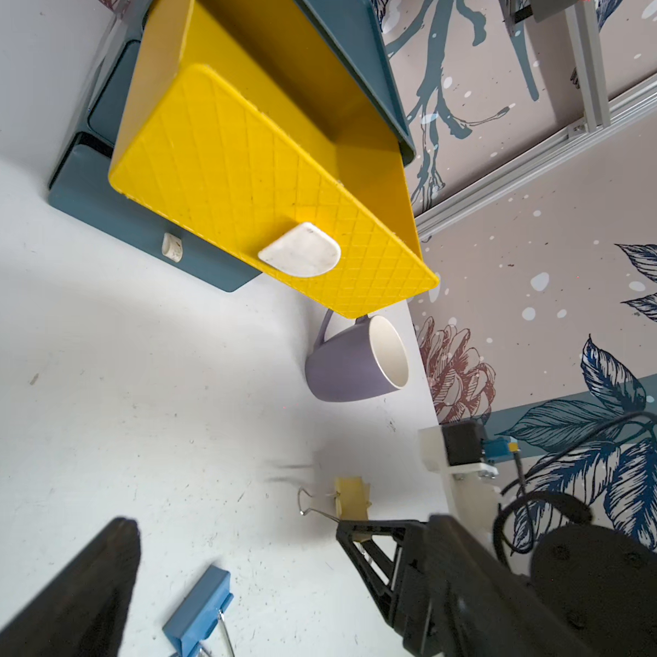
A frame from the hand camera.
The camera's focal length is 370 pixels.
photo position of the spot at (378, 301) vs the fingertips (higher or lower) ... higher
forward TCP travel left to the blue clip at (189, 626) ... 0.071 metres
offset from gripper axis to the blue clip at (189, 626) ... 0.063 metres to the left / 0.194 metres down
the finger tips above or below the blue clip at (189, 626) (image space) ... above
